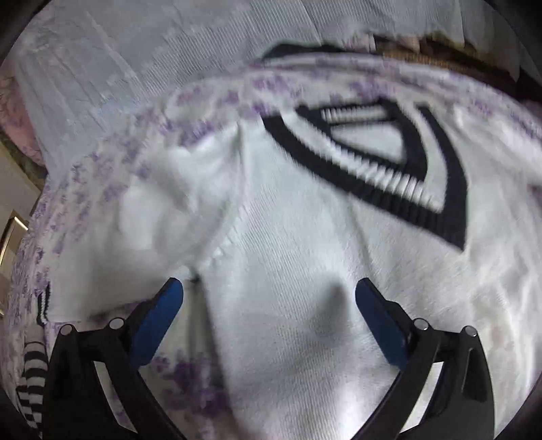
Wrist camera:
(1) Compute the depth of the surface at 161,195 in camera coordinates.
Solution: ~0.169 metres
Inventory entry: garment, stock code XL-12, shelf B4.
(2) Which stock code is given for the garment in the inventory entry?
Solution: XL-12
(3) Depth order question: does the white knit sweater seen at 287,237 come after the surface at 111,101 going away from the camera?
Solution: no
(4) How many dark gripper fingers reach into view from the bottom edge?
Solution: Two
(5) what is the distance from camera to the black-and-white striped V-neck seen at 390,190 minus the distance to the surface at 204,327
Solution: ~0.030 metres
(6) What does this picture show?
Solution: A white garment with a black-and-white striped neckline lies spread on purple-and-white patterned fabric, with two dark gripper fingers in the foreground.
